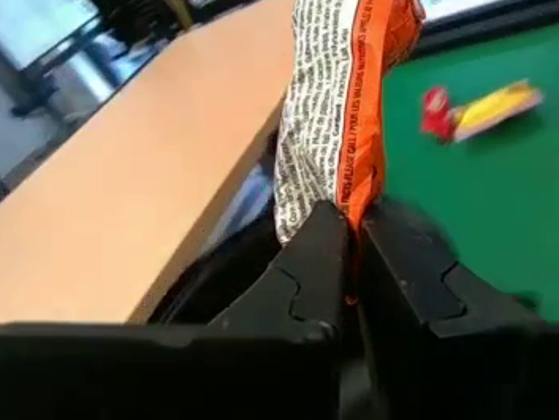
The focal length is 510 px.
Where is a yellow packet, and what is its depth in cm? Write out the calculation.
Position in the image: (518, 97)
Edge pixels: (455, 125), (538, 89)
Size in pixels = sqrt((538 - 455)^2 + (125 - 89)^2) = 90 px
True size: about 7.7 cm
Depth = focal length * true size / size in pixels = 510 * 7.7 / 90 = 43.6 cm
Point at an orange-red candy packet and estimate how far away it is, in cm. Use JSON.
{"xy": [360, 15], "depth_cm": 11.2}
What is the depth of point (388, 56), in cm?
11.3
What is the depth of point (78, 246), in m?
0.703
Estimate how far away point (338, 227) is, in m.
0.091
